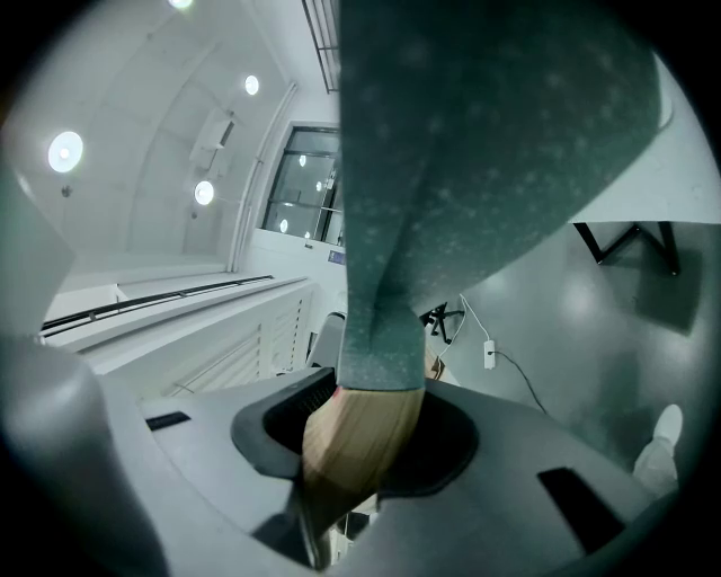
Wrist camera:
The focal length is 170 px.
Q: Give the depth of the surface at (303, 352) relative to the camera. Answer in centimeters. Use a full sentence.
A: The z-distance from the camera to the surface at (303, 352) is 479.3 centimeters.
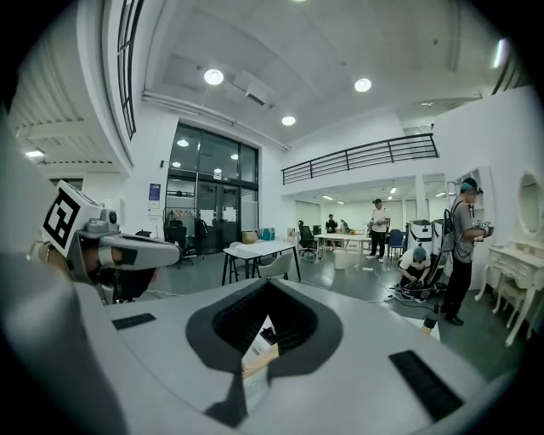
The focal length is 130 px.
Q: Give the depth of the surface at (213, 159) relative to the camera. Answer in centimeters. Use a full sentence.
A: The z-distance from the camera to the surface at (213, 159) is 444.8 centimeters.
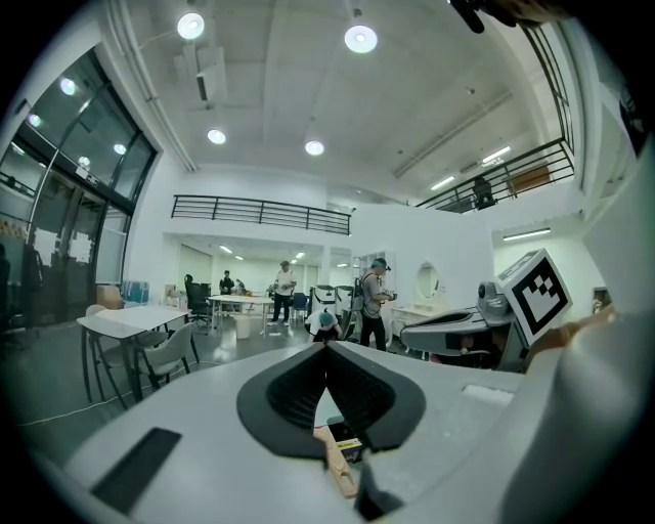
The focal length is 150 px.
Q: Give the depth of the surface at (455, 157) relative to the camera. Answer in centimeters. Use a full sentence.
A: The z-distance from the camera to the surface at (455, 157) is 415.1 centimeters.
